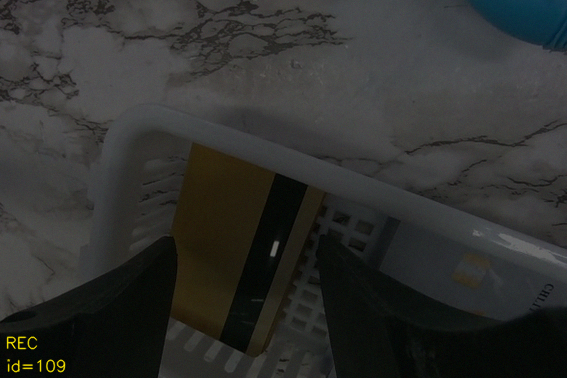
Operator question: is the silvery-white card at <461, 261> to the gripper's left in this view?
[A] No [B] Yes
A
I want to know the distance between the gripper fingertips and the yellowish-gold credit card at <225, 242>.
0.9 cm
